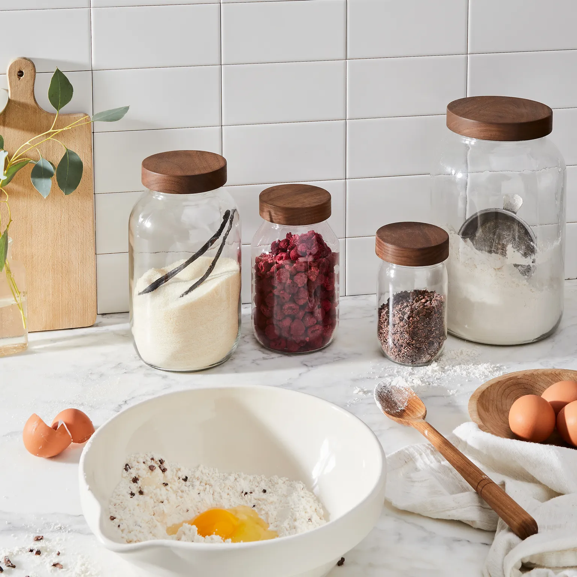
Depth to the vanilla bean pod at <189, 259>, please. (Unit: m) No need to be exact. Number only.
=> 1.22
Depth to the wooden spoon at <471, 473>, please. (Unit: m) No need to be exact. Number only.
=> 1.01
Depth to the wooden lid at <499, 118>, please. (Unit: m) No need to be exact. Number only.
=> 1.23
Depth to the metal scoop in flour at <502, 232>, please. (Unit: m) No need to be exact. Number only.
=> 1.26
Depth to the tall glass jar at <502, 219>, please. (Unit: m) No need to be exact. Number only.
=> 1.26
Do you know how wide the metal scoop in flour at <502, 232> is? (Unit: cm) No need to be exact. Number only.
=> 8
